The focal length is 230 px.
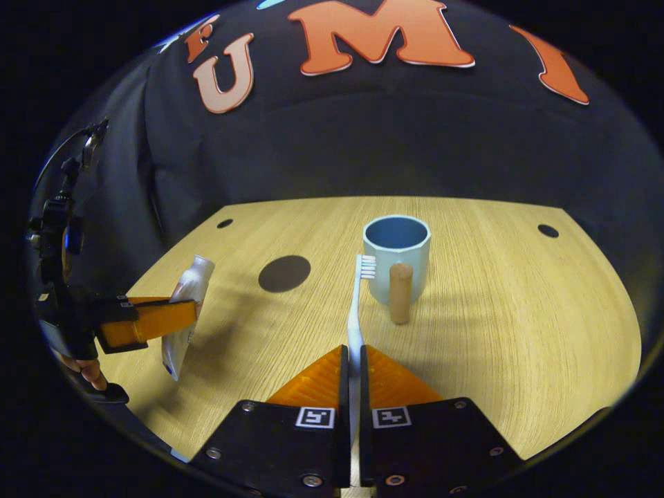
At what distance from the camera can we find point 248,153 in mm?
546

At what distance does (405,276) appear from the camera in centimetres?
17.2

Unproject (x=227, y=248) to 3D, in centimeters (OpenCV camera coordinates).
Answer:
(-22.6, -0.2, 44.2)

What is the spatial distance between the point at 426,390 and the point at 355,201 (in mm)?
487

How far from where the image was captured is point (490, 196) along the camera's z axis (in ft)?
1.345

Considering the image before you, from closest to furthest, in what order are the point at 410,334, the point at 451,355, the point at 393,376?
the point at 393,376 → the point at 451,355 → the point at 410,334

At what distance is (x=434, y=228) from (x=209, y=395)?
1.477ft

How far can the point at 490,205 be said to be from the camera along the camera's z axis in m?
0.402

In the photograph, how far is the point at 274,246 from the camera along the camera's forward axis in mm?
411

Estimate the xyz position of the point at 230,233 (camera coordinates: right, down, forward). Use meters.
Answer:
(-0.251, -0.044, 0.505)

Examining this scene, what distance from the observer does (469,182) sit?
0.412 metres

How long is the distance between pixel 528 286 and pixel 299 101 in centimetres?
59.2

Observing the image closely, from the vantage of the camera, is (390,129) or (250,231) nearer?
(390,129)

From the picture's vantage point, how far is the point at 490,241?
303 mm

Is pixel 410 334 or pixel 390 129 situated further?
pixel 390 129

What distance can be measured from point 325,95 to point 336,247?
0.379 metres

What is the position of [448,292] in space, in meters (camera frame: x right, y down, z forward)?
(0.143, 0.060, 0.241)

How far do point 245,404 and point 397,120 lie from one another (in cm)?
51.3

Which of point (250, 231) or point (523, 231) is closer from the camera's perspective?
point (523, 231)

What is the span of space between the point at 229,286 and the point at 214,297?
0.035 metres

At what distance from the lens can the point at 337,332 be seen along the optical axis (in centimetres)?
22.9

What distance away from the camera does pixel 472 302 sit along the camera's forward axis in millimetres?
218

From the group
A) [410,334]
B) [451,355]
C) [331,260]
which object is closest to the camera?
[451,355]
